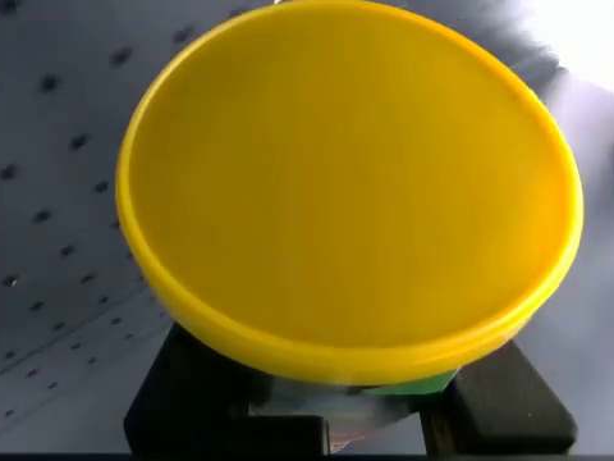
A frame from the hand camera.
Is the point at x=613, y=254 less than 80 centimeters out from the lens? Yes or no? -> Yes.
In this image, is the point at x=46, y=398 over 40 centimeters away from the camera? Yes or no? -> No.
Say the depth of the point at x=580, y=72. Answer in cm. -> Approximately 49.0 centimeters.
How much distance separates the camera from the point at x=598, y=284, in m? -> Approximately 0.314 meters.
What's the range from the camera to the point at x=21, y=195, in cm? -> Approximately 17.7 centimeters.
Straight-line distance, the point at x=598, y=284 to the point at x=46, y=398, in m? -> Approximately 0.388 meters.
